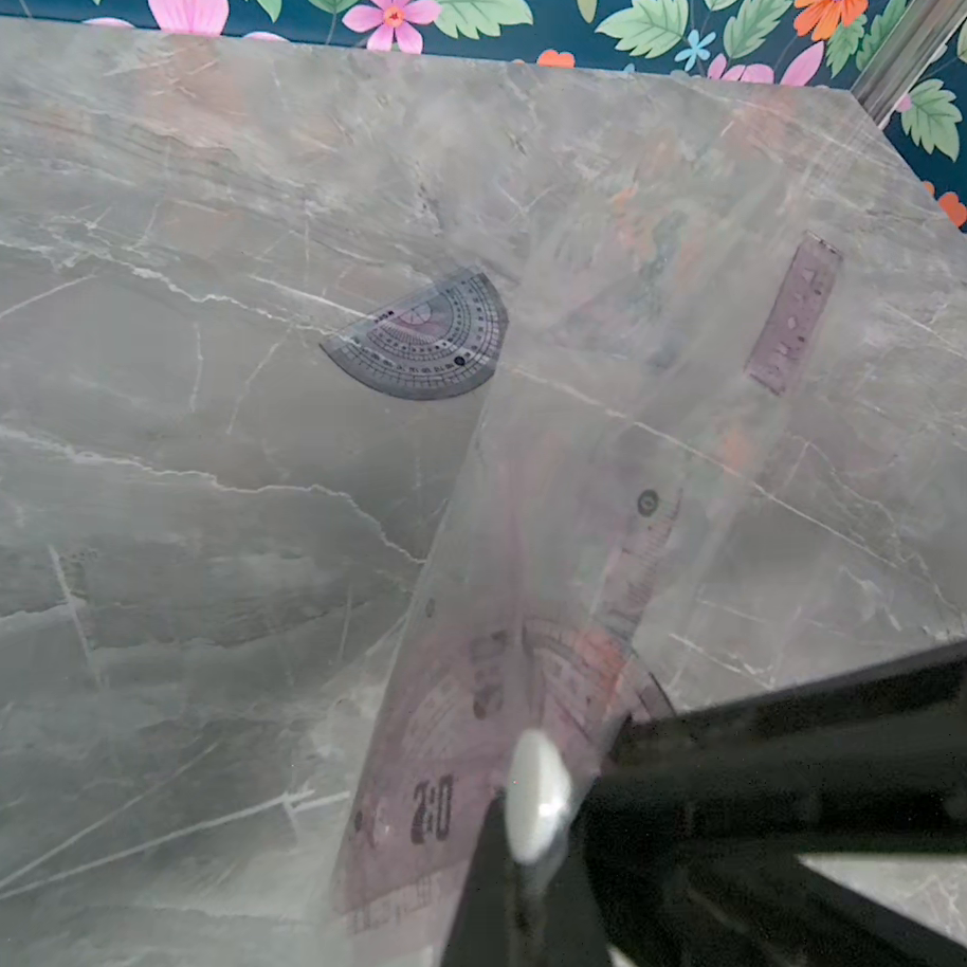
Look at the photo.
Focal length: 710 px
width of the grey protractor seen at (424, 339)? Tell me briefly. The width across the grey protractor seen at (424, 339) works out to 5.4 cm.
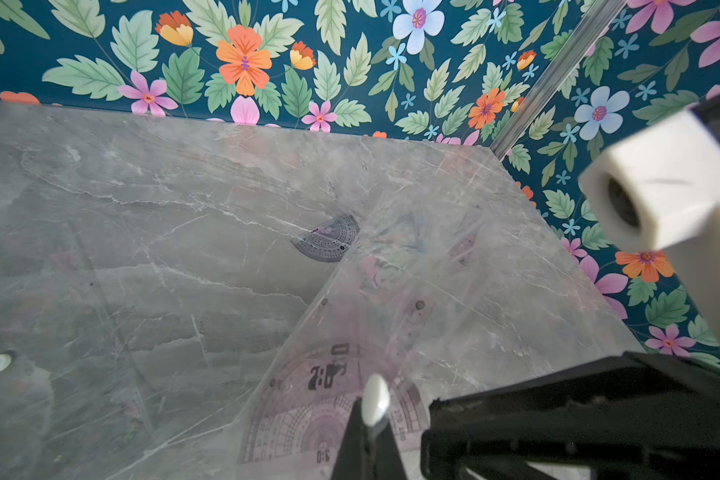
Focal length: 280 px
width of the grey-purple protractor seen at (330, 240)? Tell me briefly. The width across the grey-purple protractor seen at (330, 240) works out to 5.4 cm.
